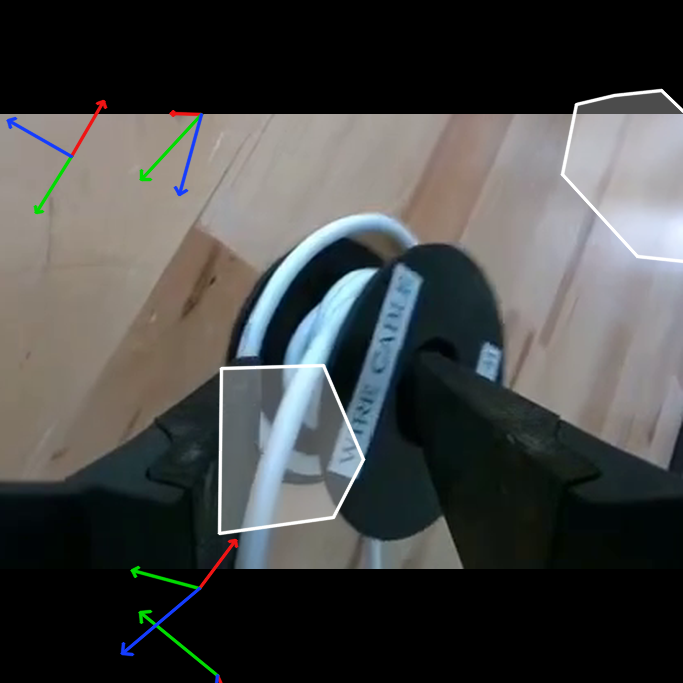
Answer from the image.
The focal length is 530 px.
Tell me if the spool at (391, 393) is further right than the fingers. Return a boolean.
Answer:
True
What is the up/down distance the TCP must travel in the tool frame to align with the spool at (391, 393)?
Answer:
Down 0.004 meters.
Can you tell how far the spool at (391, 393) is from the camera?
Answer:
About 0.110 meters.
